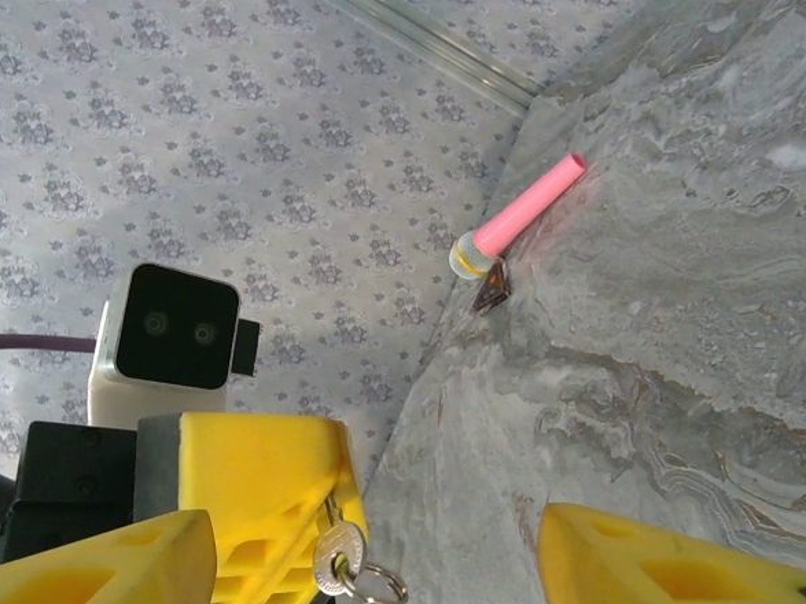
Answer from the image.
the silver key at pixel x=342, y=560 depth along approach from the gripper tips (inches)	0.5
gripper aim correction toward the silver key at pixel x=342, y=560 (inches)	left by 0.3, then down by 0.8
